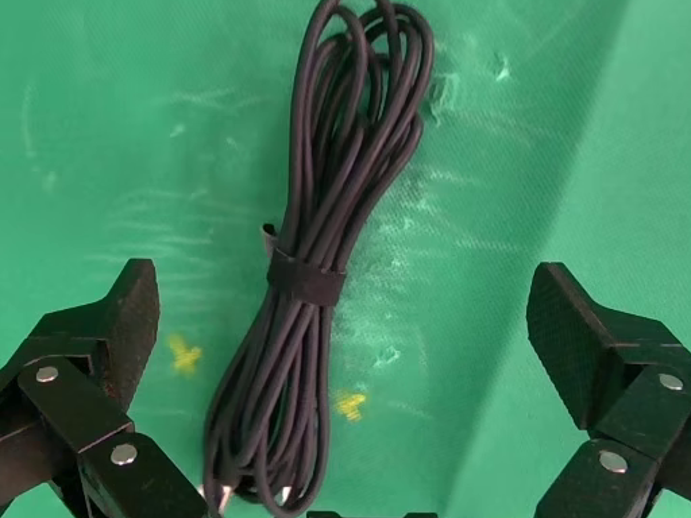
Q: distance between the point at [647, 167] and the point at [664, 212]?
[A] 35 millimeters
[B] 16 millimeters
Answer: [B]
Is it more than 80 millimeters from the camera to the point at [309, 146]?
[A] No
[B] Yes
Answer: [B]
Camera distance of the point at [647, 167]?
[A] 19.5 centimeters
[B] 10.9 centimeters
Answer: [A]
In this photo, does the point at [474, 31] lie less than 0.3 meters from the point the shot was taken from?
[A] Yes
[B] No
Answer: [A]
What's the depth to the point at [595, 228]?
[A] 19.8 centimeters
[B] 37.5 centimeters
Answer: [A]
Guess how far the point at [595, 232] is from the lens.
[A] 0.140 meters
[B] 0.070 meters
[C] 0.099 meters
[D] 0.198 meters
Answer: [D]
